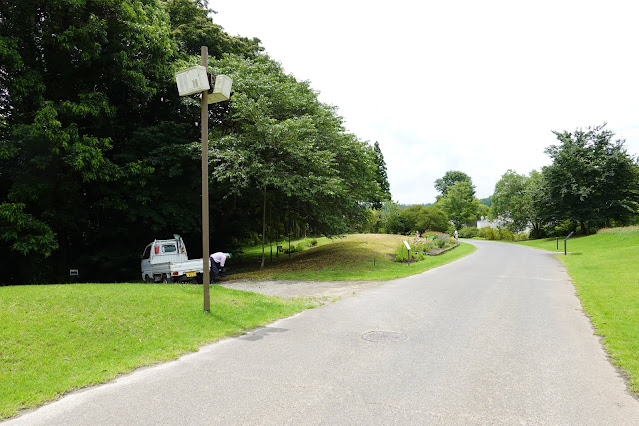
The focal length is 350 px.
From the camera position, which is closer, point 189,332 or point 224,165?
point 189,332

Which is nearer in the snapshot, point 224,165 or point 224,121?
point 224,165

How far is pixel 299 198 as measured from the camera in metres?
18.2

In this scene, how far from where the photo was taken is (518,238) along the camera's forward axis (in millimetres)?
53500

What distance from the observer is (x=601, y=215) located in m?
35.7

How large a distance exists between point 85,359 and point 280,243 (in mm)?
28442

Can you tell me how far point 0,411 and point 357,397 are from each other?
3644mm

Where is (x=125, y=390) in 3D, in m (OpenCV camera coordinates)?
(-2.25, 2.05, 4.02)

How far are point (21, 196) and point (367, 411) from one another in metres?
15.8

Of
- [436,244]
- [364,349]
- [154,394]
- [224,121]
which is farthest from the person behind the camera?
[436,244]

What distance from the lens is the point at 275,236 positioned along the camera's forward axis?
31.4 meters

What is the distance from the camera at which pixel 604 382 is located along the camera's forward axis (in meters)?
4.23

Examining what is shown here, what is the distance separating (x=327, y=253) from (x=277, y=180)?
297 inches

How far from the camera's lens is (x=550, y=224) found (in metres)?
42.0

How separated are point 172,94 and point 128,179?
5737 mm

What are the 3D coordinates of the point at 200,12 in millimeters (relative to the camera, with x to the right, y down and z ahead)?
(-7211, -12150, 21047)

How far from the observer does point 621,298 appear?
8914 mm

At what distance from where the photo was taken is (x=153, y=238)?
19250 millimetres

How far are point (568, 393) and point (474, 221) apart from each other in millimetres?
69679

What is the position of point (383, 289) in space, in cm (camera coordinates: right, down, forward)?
(202, 242, 1097)

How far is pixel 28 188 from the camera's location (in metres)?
13.4

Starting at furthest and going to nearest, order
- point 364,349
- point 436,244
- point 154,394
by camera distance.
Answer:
point 436,244, point 364,349, point 154,394

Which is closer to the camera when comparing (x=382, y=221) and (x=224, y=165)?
(x=224, y=165)
